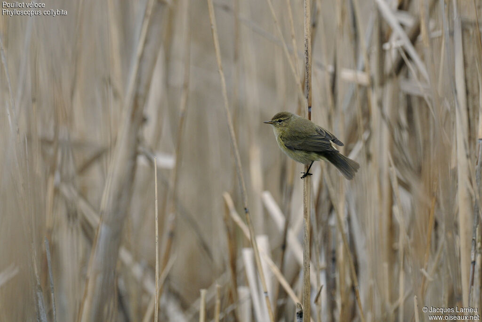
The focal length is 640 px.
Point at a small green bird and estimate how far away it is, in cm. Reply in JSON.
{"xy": [309, 143], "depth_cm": 62.6}
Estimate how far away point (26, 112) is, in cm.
60.5
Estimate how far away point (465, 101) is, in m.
0.571
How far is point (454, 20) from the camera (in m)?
0.554
